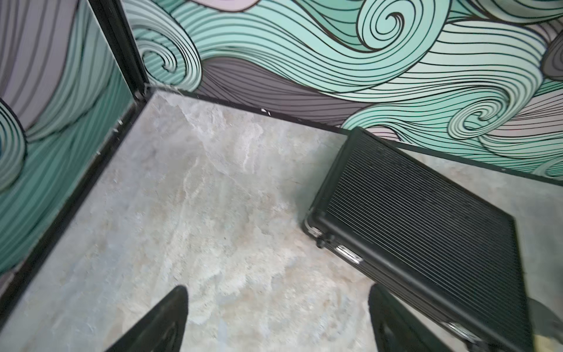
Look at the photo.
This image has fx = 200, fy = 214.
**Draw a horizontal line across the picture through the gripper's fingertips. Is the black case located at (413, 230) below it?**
no

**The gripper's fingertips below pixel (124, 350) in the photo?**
no

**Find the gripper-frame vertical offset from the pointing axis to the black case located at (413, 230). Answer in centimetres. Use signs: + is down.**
9

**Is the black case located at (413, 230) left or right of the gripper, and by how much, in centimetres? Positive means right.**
19

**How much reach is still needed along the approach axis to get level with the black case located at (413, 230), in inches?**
6

